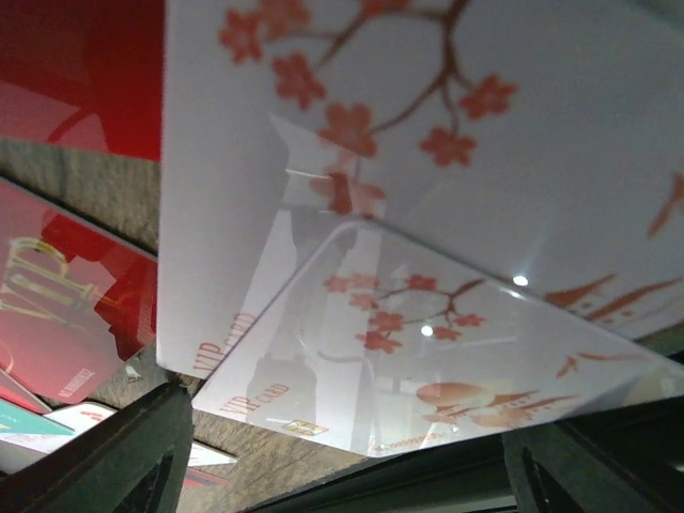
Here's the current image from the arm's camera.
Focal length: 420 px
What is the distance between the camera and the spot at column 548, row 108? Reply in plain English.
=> It's about 0.028 meters away.
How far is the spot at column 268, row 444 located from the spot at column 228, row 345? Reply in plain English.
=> I'd say 0.070 meters.
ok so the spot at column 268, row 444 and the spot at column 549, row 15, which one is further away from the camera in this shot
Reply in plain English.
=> The spot at column 268, row 444 sits farther back.
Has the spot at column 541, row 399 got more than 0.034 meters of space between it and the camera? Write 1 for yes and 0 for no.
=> 1
